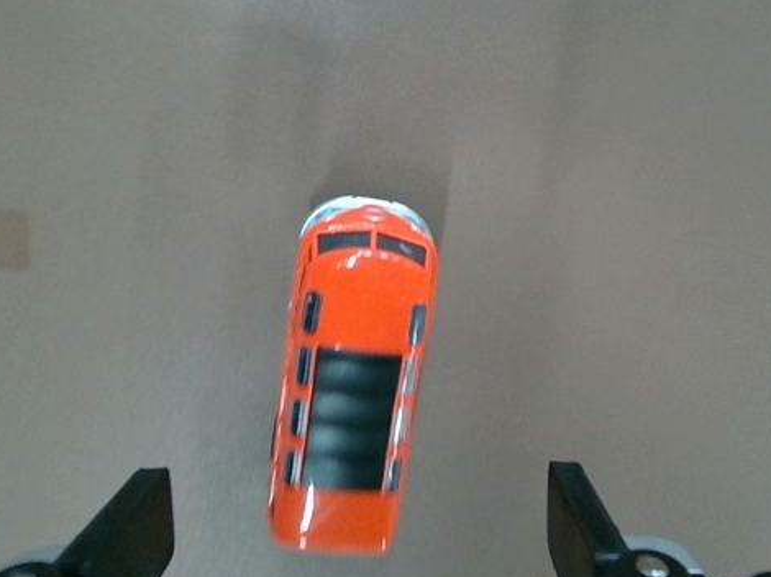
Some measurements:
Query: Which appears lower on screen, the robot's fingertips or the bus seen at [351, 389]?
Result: In the photo, the robot's fingertips appear lower than the bus seen at [351, 389].
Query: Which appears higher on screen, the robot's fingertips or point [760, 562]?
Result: The robot's fingertips are higher in the photo.
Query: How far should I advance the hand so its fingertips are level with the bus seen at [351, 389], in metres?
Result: About 0.046 metres, forward only.
